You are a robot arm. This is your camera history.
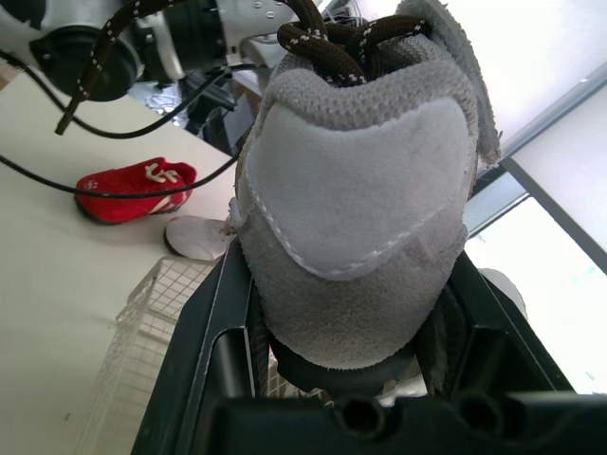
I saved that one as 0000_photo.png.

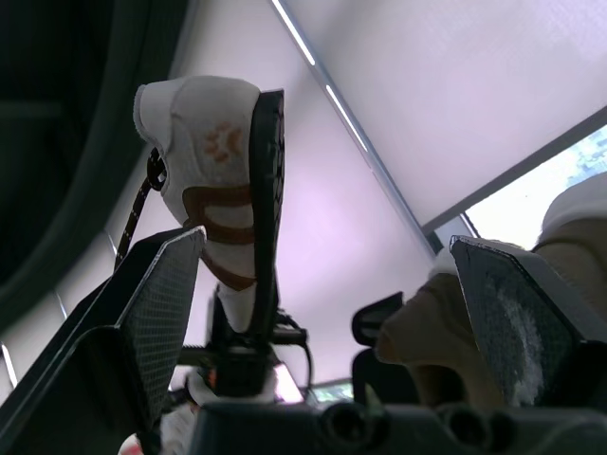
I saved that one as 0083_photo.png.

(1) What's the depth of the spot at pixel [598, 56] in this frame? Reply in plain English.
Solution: In camera coordinates, the spot at pixel [598, 56] has a depth of 31.2 in.
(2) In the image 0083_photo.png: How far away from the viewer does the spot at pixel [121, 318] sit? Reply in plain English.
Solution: The estimated depth of the spot at pixel [121, 318] from the camera is 2.5 in.
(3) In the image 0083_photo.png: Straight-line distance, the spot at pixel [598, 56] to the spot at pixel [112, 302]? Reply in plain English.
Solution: The distance from the spot at pixel [598, 56] to the spot at pixel [112, 302] is 42.0 in.
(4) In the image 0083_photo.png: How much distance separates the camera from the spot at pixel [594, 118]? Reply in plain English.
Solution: The spot at pixel [594, 118] has a depth from the camera of 32.9 in.
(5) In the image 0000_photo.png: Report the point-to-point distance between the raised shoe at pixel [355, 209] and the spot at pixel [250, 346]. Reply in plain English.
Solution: Measured in 3D, the distance from the raised shoe at pixel [355, 209] to the spot at pixel [250, 346] is 1.2 in.
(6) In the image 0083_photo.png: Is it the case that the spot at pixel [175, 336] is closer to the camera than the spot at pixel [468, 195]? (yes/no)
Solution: Yes
